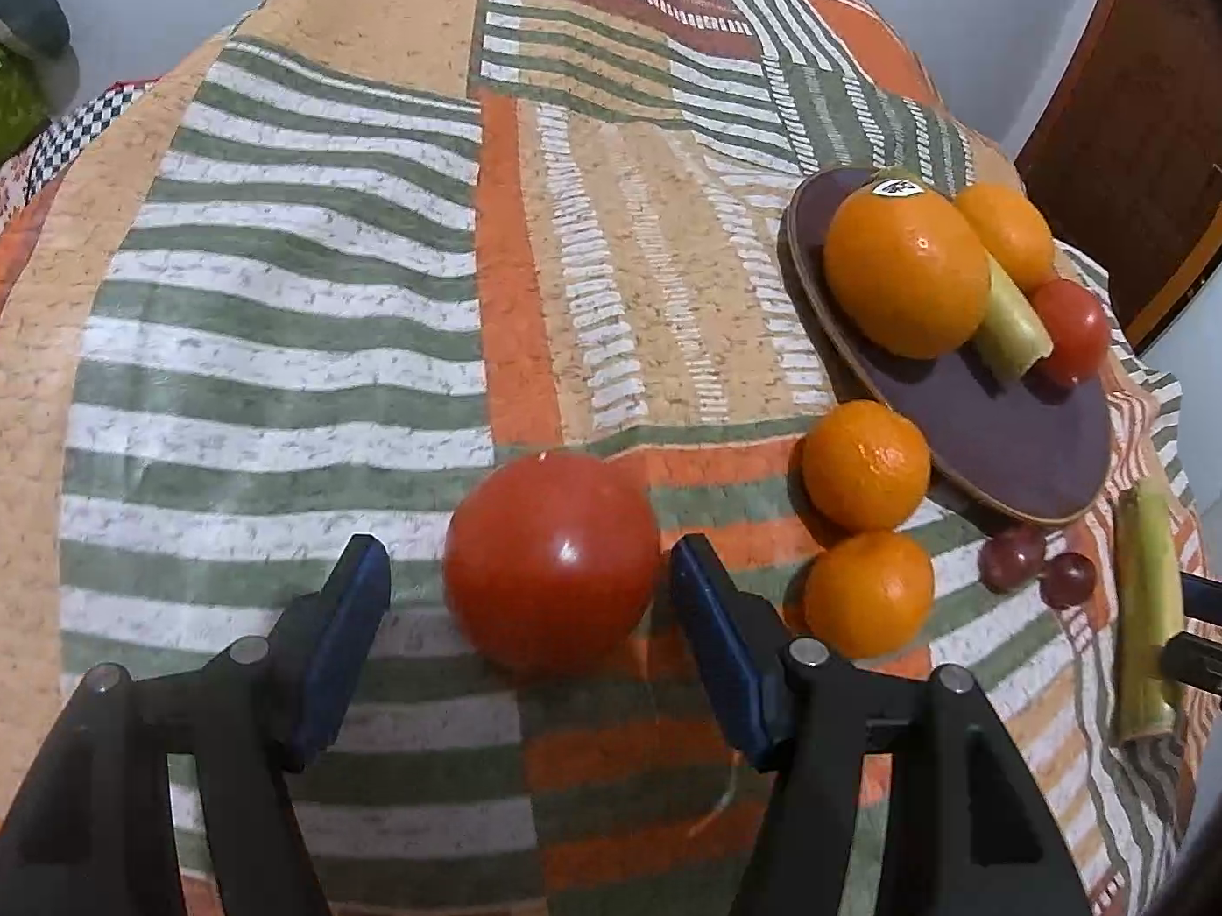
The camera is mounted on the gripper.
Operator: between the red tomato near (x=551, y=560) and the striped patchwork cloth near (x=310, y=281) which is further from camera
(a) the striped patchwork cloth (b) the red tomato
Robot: (a)
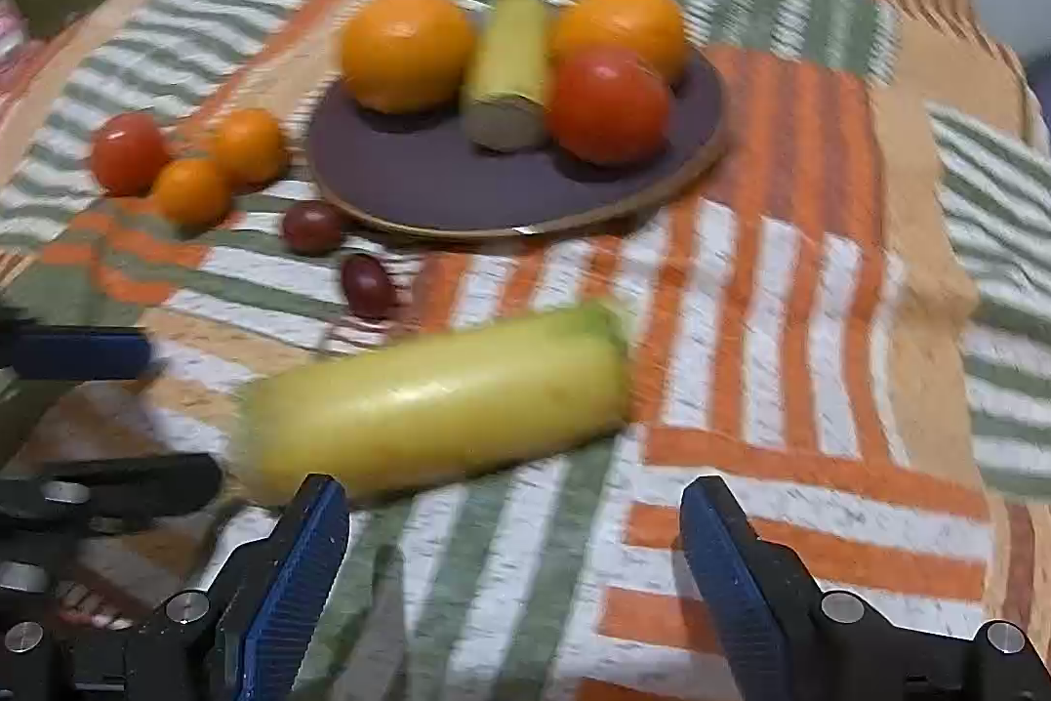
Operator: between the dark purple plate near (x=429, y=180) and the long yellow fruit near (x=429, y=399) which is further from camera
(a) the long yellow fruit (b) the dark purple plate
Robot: (b)
